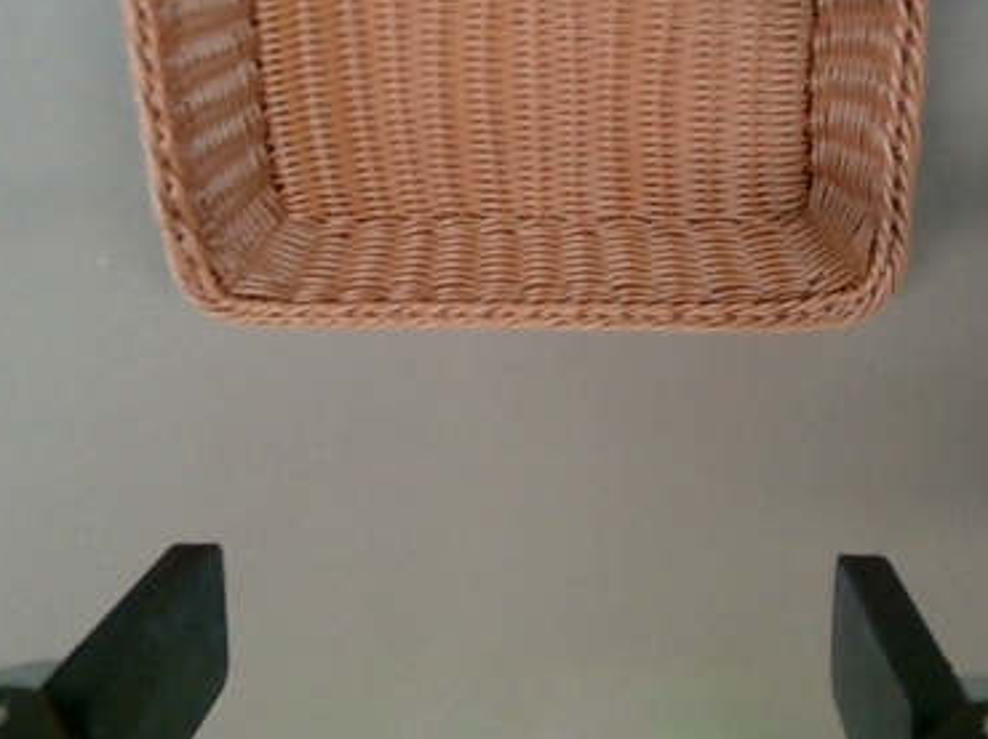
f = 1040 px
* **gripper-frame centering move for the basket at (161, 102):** left: 0.186 m, up: 0.088 m
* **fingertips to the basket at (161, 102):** 0.370 m
